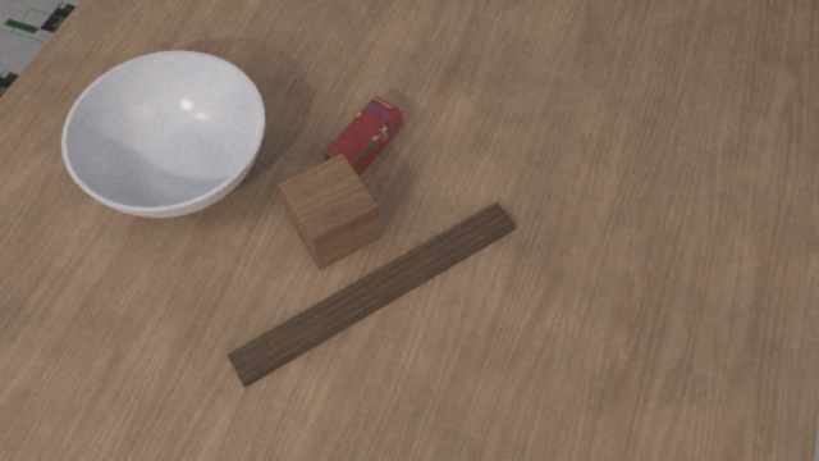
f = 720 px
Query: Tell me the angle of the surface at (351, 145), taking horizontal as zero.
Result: 0 deg
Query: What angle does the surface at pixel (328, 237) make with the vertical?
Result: 1 deg
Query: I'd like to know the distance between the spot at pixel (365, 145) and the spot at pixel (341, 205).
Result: 7.1 centimeters
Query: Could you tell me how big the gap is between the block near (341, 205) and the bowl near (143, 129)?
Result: 2.5 centimeters
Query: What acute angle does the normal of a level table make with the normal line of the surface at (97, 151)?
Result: 55 deg
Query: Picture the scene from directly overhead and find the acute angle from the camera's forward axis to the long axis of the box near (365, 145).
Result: 34 deg
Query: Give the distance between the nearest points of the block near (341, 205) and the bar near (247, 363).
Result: 2.1 centimeters
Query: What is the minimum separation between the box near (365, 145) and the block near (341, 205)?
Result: 0.5 centimeters
